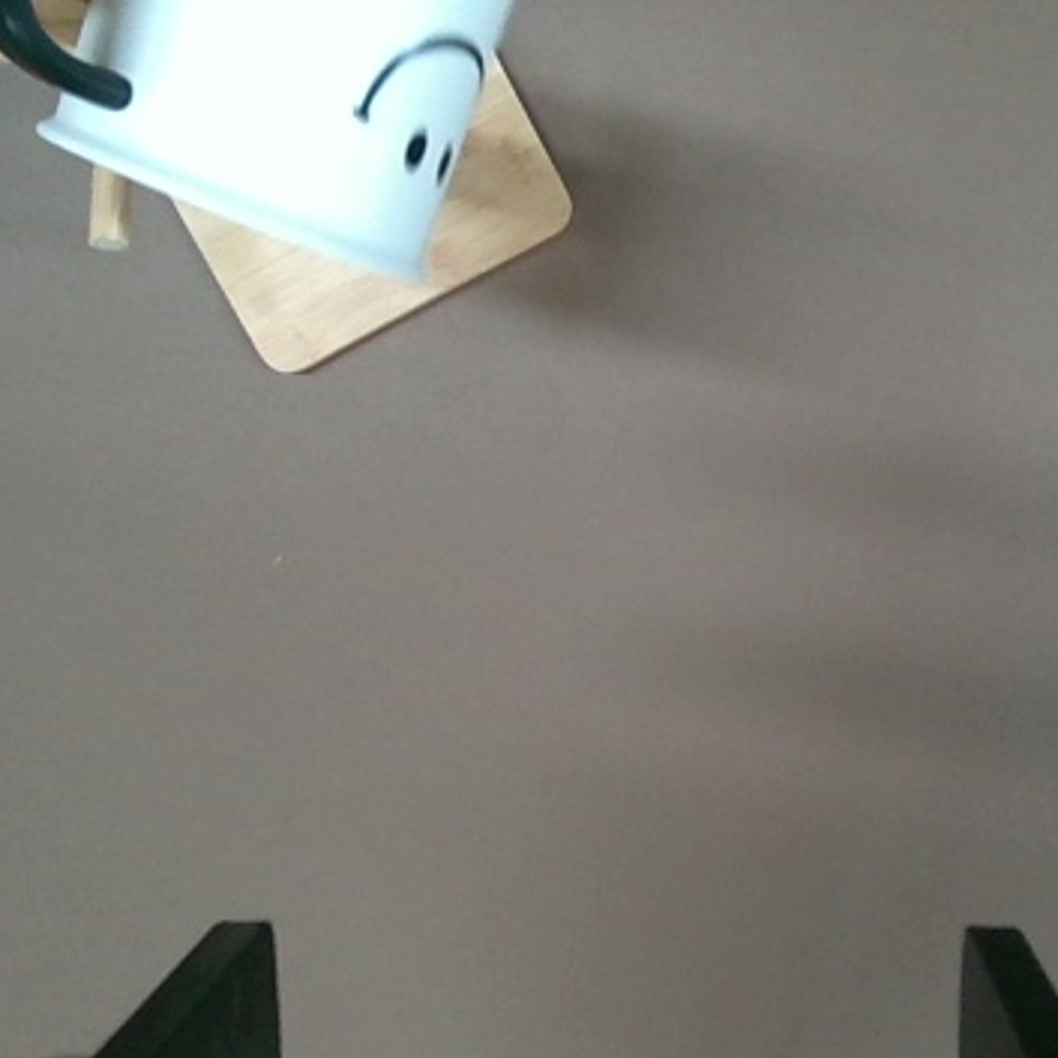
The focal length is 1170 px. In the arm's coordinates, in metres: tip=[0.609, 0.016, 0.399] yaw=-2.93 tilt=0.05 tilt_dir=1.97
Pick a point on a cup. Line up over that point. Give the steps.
Cup: pixel (295, 25)
Going straight down, the gripper lands at: (663, 560)
Gap right in the picture ≈ -0.069 m
Gap up in the picture ≈ 0.161 m
Picture right, in the arm's axes = (cos(yaw), sin(yaw)) = (cos(-2.93), sin(-2.93)) = (-0.978, -0.210)
Picture up, in the arm's axes = (-sin(yaw), cos(yaw)) = (0.210, -0.978)
Move = gap right · picture right + gap up · picture up = -0.069 · (-0.978, -0.210) + 0.161 · (0.210, -0.978) = (0.101, -0.143) m
New position = tip + move = (0.609, 0.016) + (0.101, -0.143) = (0.710, -0.127) m
Distance to move = √(0.101² + (-0.143)²) = 0.175 m
Lined up to begin with (within 0.02 m)? 0.175 ≥ 0.02, so no
